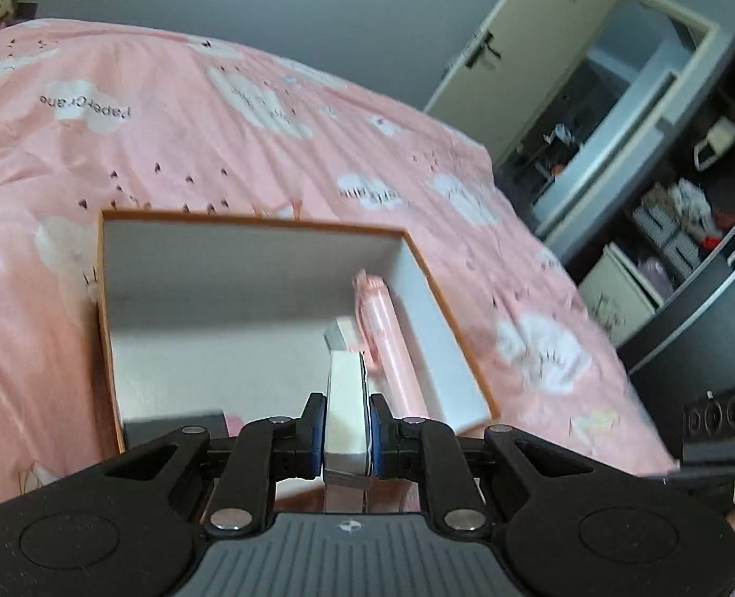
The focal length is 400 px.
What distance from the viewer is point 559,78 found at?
6.882 ft

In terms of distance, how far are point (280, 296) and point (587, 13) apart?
8.641 ft

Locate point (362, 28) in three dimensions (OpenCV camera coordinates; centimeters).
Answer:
(-0.7, -138.1, 170.0)

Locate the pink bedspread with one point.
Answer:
[188,139]

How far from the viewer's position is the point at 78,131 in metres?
0.422

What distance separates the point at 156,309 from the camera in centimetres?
33.4

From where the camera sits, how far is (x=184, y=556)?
4.6 centimetres

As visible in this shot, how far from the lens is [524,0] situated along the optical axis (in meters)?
1.608

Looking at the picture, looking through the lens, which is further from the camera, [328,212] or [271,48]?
[271,48]

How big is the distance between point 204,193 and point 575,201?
325.9 cm

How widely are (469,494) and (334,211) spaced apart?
554 mm

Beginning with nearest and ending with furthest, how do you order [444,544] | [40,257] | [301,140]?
[444,544], [40,257], [301,140]

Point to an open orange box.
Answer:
[108,294]

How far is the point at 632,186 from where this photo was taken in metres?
1.772

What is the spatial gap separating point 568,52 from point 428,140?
171.3 centimetres

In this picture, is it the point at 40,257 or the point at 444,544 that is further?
the point at 40,257

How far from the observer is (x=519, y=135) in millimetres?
2424

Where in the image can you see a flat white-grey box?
(346, 411)

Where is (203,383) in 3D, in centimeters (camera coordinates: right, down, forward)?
(-14.2, 7.4, 32.1)

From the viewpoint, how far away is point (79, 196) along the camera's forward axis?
30.5 cm
